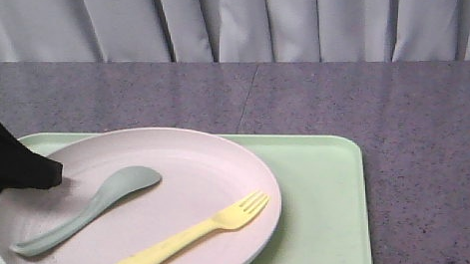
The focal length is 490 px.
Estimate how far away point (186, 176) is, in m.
0.484
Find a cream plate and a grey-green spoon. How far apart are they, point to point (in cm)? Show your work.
Cream plate: pixel (206, 170), depth ≈ 48.9 cm
Grey-green spoon: pixel (126, 180), depth ≈ 45.9 cm
Difference across the image ≈ 7.0 cm
Depth difference = 48.9 − 45.9 = 3.0 cm
Distance = √(difference across the image² + depth difference²) = √(7.0² + 3.0²) = 7.6 cm
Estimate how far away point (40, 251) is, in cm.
40.2
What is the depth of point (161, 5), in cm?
70.7
